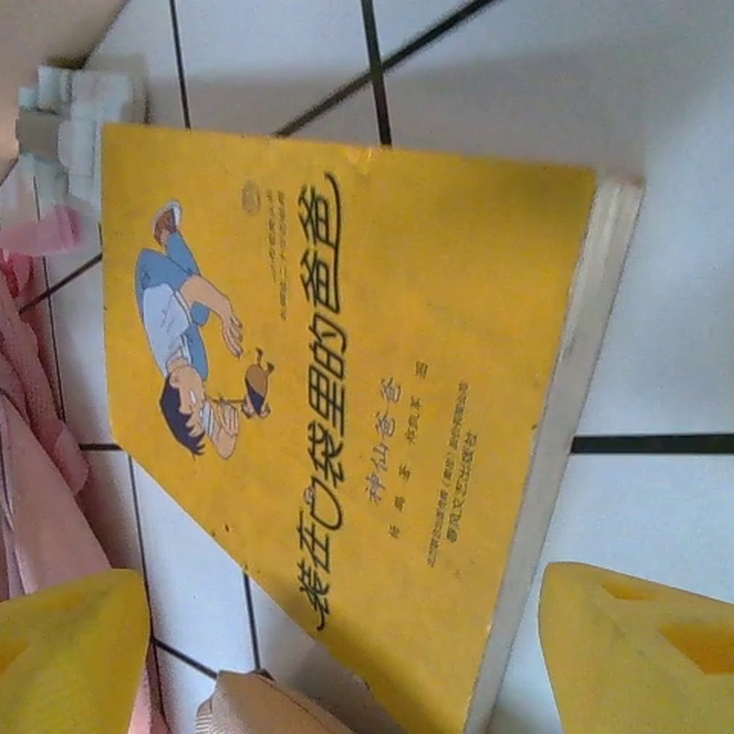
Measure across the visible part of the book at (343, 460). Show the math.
True size ≈ 13.6 cm
Edges: (326, 645), (373, 149)
Size in pixels = sqrt((373 - 326)^2 + (645 - 149)^2) = 498 px
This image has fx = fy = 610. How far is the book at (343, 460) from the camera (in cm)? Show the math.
Distance from the camera = focal length * true size / size in pixels = 610 * 13.6 / 498 = 16.7 cm
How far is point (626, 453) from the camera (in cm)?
11.9
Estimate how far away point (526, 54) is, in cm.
12.7
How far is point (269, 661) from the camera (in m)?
0.23
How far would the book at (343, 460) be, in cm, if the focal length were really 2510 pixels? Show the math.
Distance from the camera = focal length * true size / size in pixels = 2510 * 13.6 / 498 = 68.5 cm
